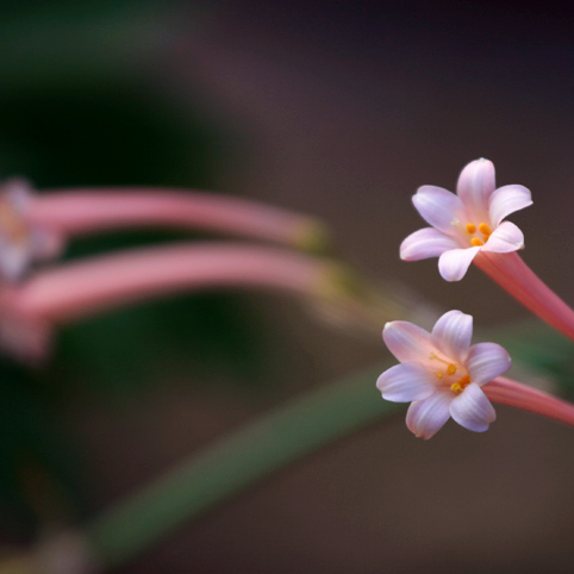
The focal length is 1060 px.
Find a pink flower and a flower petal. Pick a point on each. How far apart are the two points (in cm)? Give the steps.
Pink flower: pixel (466, 220), depth ≈ 13.3 cm
Flower petal: pixel (406, 382), depth ≈ 12.7 cm
Gap across the image ≈ 2.1 cm
Depth gap = 13.3 - 12.7 = 0.6 cm
Total distance = sqrt(gap across the image^2 + depth gap^2) = sqrt(2.1^2 + 0.6^2) = 2.2 cm
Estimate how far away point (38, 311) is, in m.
0.195
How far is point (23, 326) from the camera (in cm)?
19.6
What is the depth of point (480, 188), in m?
0.130
